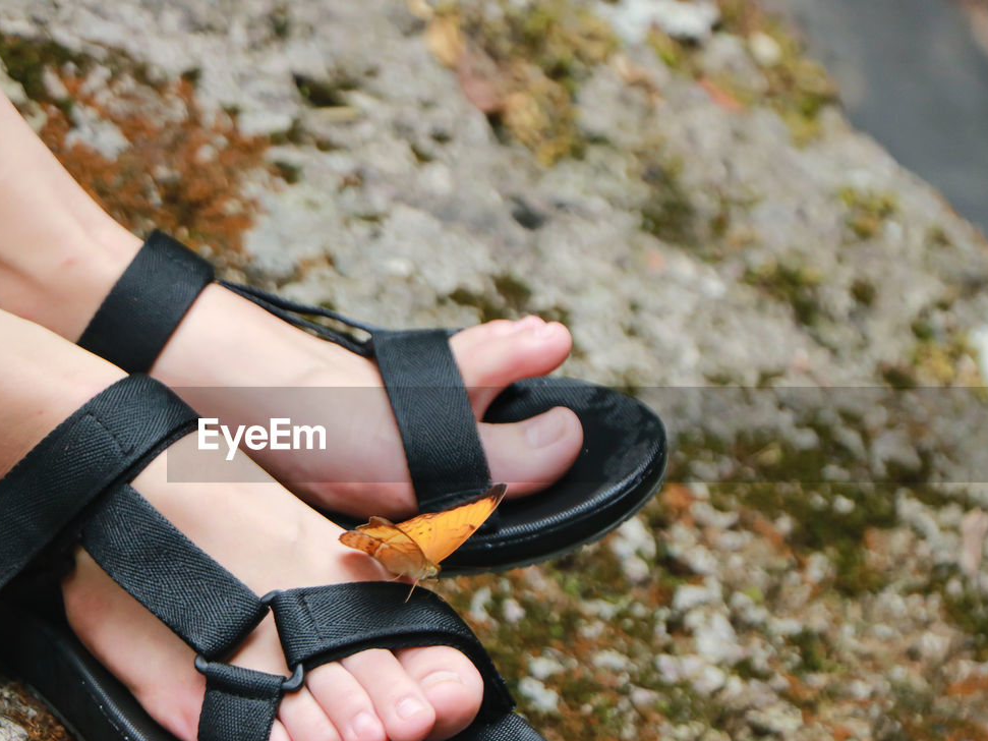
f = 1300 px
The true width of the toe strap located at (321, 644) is 3 cm.
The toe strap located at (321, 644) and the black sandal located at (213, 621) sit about 4 cm from each other.
